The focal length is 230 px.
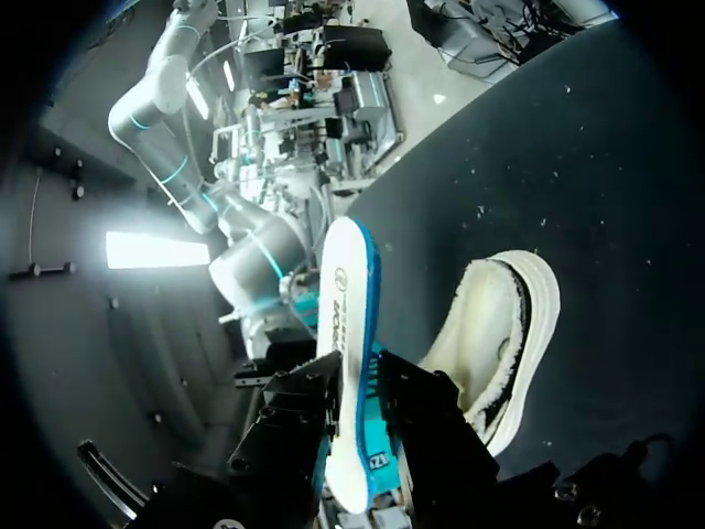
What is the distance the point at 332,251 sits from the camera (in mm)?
132

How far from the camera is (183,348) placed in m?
2.69

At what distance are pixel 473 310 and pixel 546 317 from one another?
6.8 cm

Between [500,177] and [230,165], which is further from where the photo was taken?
[230,165]

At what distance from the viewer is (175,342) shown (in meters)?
2.52

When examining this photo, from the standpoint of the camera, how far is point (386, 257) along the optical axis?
1.511 ft

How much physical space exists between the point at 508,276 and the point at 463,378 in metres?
0.14

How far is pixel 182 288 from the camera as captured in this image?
2.98 meters

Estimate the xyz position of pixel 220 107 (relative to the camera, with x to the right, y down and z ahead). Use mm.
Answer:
(-2887, -3413, 3335)

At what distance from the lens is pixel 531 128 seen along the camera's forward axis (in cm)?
10.9

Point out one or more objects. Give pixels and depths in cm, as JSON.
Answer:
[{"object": "insole", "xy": [345, 299], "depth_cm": 11.6}]

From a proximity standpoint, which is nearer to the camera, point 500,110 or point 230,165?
point 500,110

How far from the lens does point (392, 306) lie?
47.4 cm

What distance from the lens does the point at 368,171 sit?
7.751 feet

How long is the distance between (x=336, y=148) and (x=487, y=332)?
3.24 metres

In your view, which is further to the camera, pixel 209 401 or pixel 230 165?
pixel 209 401

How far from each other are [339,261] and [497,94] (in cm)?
18.7

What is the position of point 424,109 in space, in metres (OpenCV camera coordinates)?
(0.425, -1.036, 1.198)
